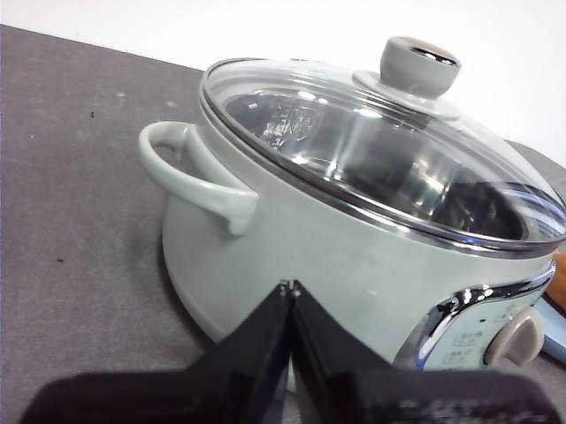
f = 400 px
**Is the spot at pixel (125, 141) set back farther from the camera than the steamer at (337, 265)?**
yes

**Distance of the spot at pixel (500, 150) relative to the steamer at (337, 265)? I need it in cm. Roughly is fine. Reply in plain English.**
The vector from the steamer at (337, 265) to the spot at pixel (500, 150) has a length of 19 cm.

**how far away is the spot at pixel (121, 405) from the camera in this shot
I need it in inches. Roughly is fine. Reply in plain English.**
The spot at pixel (121, 405) sits 2 in from the camera.

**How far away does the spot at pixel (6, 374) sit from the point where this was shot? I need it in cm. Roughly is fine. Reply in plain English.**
From where the picture was taken, the spot at pixel (6, 374) is about 20 cm away.

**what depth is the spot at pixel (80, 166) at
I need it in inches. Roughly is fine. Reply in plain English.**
From where the picture was taken, the spot at pixel (80, 166) is about 14 in away.

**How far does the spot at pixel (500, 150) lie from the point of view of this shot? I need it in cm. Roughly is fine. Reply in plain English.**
From the viewpoint of this photo, the spot at pixel (500, 150) is 30 cm away.

